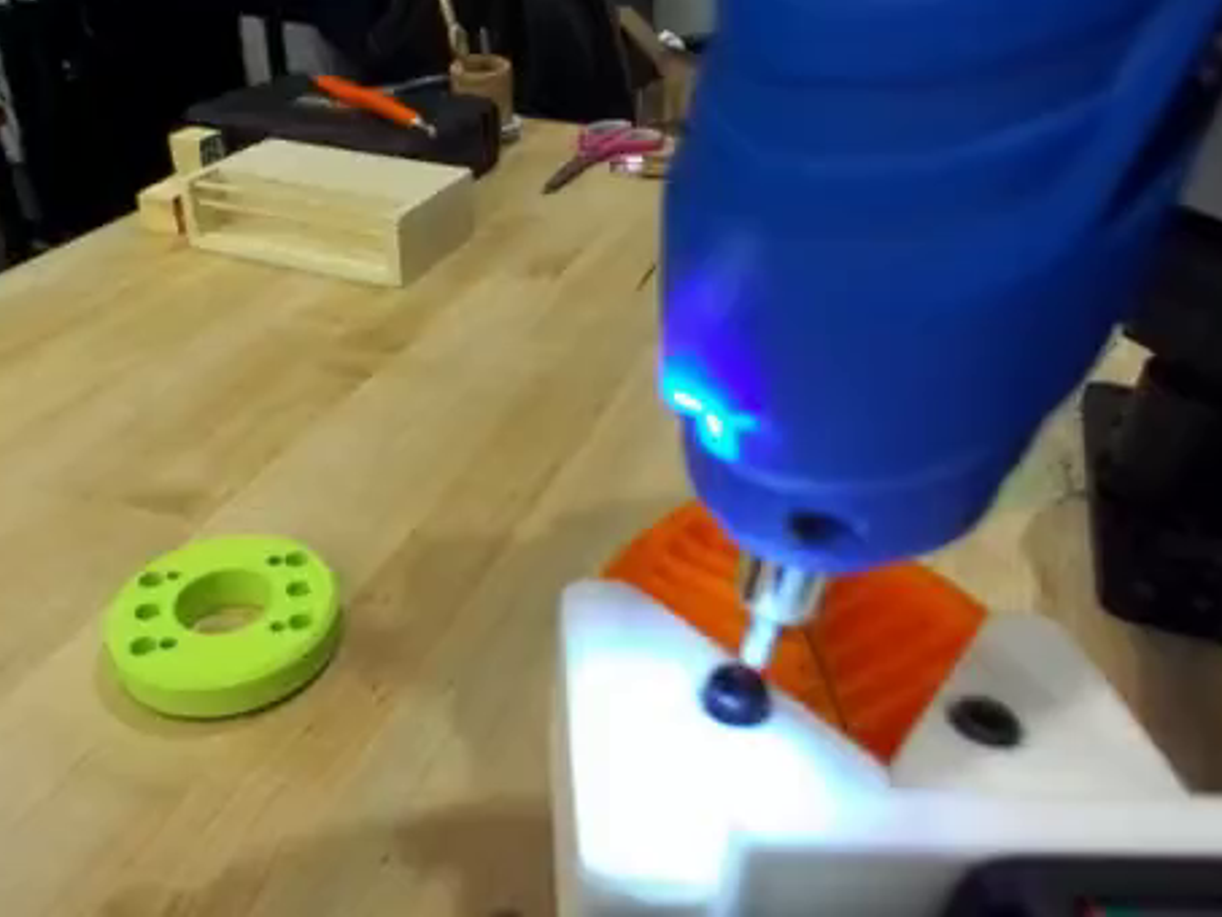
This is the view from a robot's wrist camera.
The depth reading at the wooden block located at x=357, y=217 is 68.2cm.
